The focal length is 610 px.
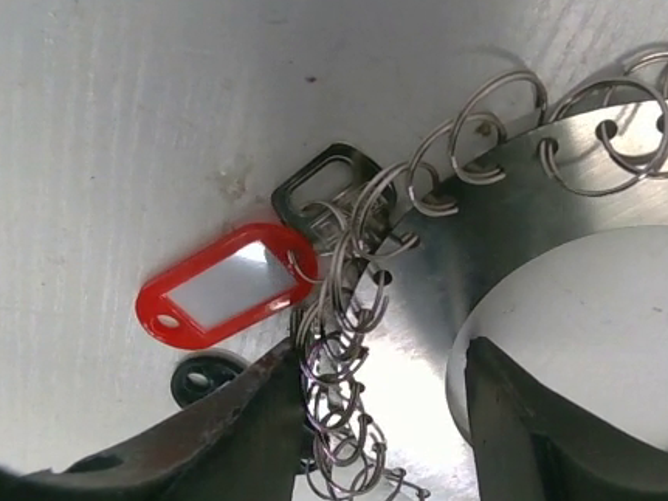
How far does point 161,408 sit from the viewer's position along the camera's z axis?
0.168 metres

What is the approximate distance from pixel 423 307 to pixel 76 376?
0.307ft

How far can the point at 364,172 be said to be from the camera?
12.7cm

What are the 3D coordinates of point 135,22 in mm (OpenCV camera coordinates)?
(-36, -42, 116)

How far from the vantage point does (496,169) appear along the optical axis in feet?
0.403

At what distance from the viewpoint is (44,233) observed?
0.141 metres

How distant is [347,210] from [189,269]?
4.0 cm

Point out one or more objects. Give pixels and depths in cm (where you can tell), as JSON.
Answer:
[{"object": "red tag", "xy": [228, 295], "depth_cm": 14.6}, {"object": "keyring", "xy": [513, 234]}, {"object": "small black washer", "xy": [205, 376], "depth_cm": 15.9}]

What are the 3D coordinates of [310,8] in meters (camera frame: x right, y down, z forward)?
(-0.004, -0.044, 0.112)

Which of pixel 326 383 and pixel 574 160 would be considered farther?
pixel 326 383

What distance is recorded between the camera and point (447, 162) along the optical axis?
124 millimetres

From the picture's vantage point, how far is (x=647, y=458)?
72mm

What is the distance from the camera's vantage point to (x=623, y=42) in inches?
4.30

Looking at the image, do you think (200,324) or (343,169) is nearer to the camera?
(343,169)

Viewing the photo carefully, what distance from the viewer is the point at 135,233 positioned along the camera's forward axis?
0.139 metres

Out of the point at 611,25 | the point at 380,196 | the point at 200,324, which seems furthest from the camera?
the point at 200,324

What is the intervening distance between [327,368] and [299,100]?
68 millimetres
